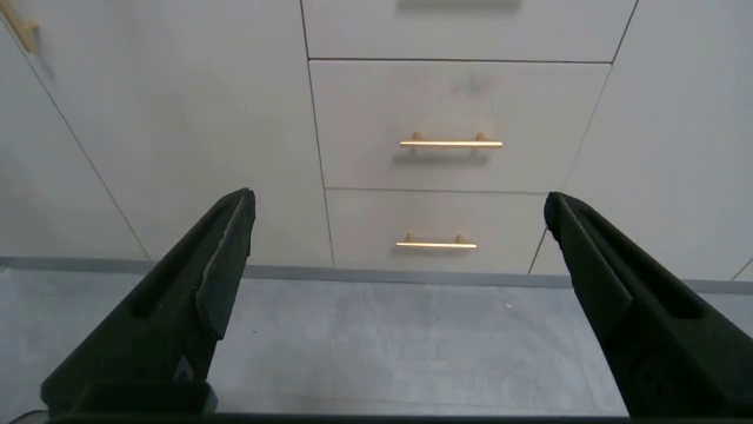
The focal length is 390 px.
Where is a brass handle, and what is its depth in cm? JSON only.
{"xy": [461, 243], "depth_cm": 68.1}
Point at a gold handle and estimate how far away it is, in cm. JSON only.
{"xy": [25, 28], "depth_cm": 45.4}
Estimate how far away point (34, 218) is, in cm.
68.7
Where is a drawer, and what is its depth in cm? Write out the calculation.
Pixel: (519, 101)
Edge pixels: (318, 124), (585, 128)
Apparent span = √((585 − 318)² + (128 − 124)²) = 267 px
Real span ≈ 36.8 cm
Distance from the camera = focal length × real span ÷ apparent span = 390 × 36.8 ÷ 267 = 53.8 cm
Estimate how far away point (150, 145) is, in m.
0.57
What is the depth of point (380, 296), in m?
0.78
